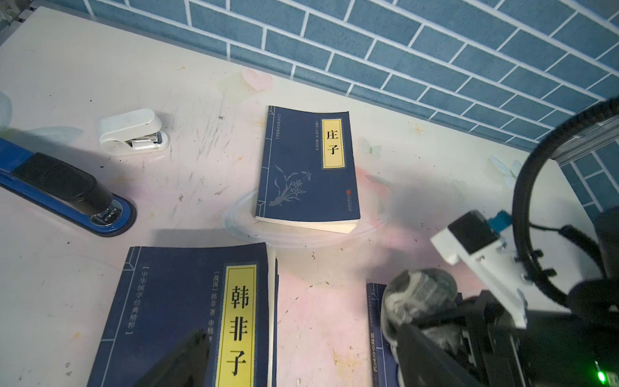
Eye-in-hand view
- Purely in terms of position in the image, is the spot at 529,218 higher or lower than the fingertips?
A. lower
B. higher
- B
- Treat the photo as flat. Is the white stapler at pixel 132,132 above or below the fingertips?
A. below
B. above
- B
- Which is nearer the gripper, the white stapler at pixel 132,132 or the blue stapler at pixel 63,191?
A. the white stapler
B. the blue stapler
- B
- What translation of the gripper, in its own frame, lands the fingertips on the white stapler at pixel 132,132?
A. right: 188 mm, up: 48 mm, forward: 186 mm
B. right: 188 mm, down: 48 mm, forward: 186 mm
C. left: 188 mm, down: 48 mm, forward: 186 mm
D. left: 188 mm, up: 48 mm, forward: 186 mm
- D
